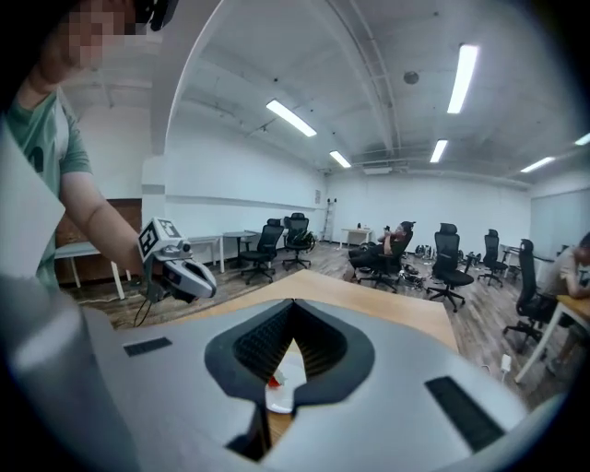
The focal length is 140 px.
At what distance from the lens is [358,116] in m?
2.410

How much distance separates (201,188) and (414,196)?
5.914 m

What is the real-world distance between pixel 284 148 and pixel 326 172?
257.3 cm

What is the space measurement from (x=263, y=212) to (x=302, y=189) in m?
1.813

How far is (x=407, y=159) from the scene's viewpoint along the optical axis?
10.268ft

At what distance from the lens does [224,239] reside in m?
2.954

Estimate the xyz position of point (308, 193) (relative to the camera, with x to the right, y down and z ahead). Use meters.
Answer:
(0.453, -1.463, 5.009)

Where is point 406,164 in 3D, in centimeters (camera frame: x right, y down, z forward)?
(342.8, -212.6, 340.8)

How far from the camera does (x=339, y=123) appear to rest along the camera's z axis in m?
2.722

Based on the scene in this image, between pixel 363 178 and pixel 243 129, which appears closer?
pixel 243 129

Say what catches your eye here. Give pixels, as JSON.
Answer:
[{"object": "strawberry", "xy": [273, 378]}, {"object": "plate", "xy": [288, 395]}]

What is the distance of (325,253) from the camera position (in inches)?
163.73

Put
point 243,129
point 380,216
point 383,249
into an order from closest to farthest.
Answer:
point 383,249 → point 243,129 → point 380,216

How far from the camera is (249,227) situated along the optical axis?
343.4 centimetres

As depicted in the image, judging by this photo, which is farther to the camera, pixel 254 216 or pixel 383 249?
pixel 254 216

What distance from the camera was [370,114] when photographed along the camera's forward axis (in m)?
2.271

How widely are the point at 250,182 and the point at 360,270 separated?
325.7cm

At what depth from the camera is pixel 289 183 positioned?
424.1 cm
